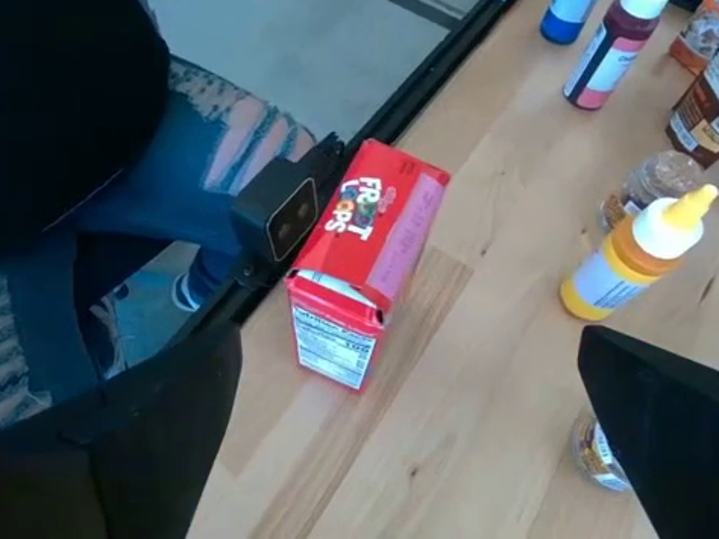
How far is the orange-and-white bottle from the closed-fingertip point along each camera axis (x right, y up, z backward)? Report x, y, z in centimetres, measured from the fingertips.
[12.5, 2.9, -12.7]
